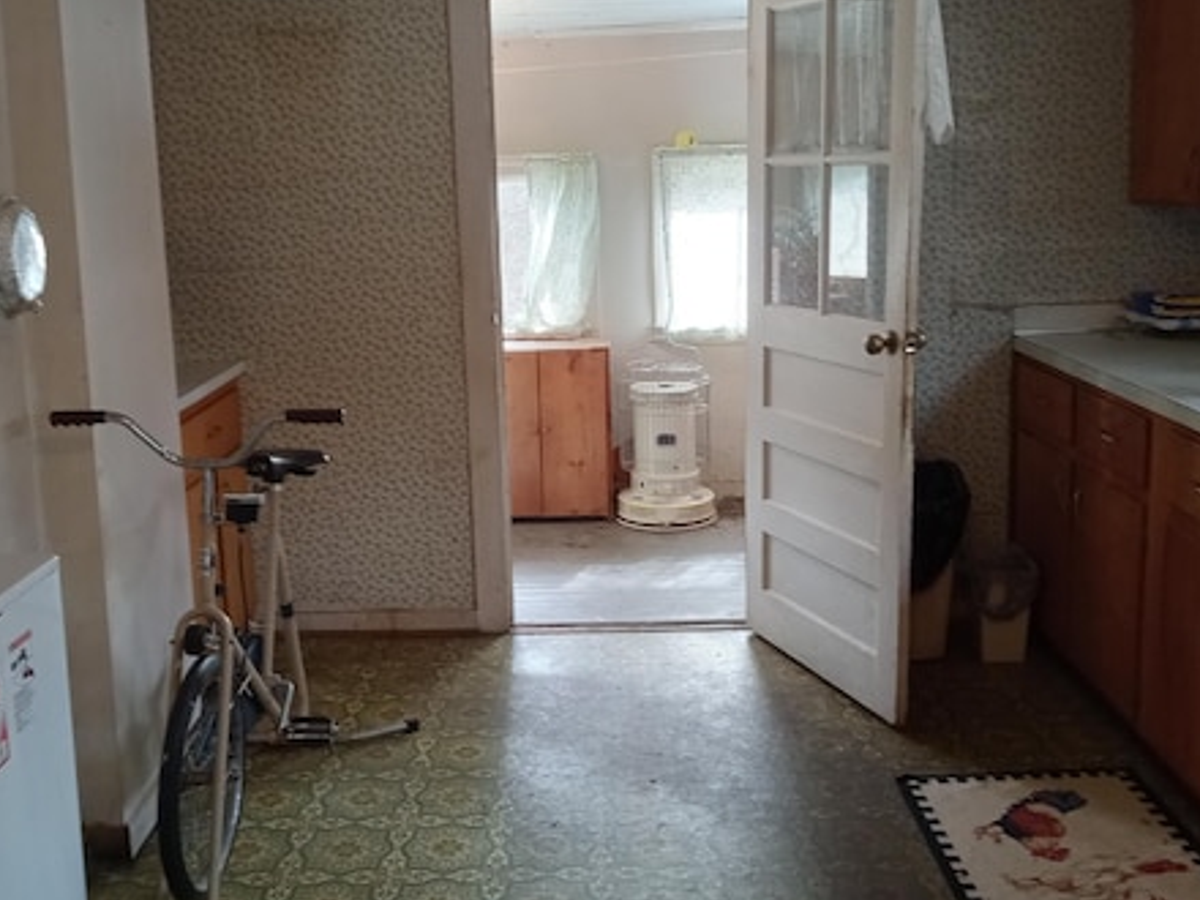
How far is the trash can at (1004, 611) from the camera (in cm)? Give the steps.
Endpoints: (1008, 545), (1008, 663)
Actual span ≈ 33.3 cm
Apparent span = 663 − 545 = 118 px
Focal length ≈ 1310 px
Depth = focal length × actual span / apparent span = 1310 × 33.3 / 118 = 369.7 cm
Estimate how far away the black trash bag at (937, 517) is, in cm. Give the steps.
Endpoints: (930, 457), (925, 590)
Actual span ≈ 37.5 cm
Apparent span = √((930 − 925)² + (590 − 457)²) = 133 px
Depth = focal length × actual span / apparent span = 1310 × 37.5 / 133 = 369.4 cm
